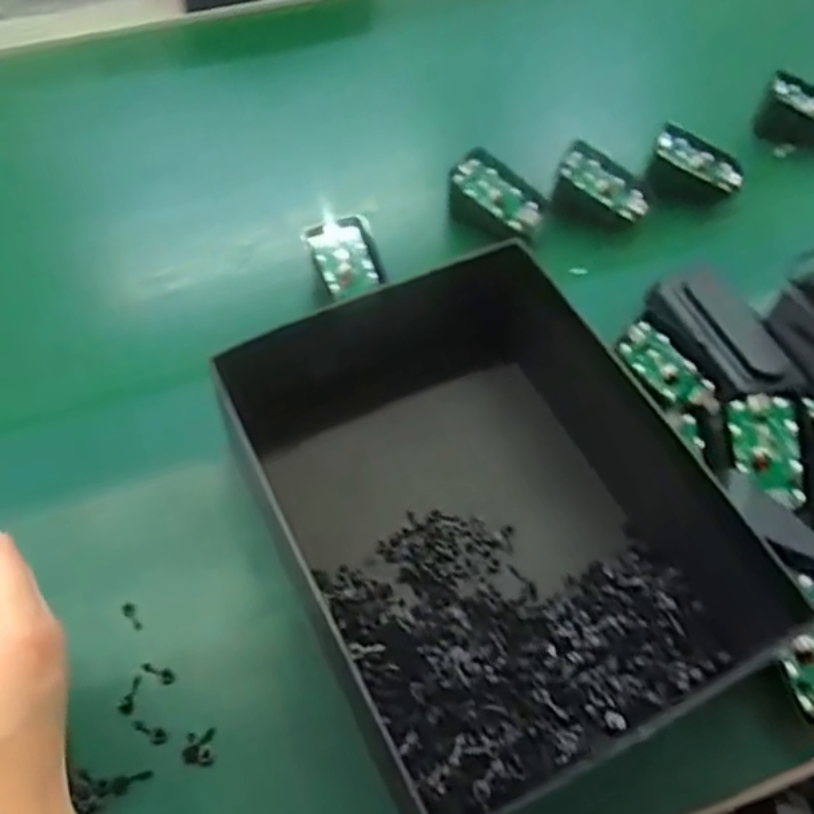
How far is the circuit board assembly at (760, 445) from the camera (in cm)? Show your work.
Edge pixels: (776, 395), (792, 510)
Actual span ≈ 6.4 cm
Span in the image = √((792 − 776)² + (510 − 395)²) = 116 px
Focal length ≈ 790 px
Depth = focal length × actual span ÷ span in the image = 790 × 6.4 ÷ 116 = 43.6 cm
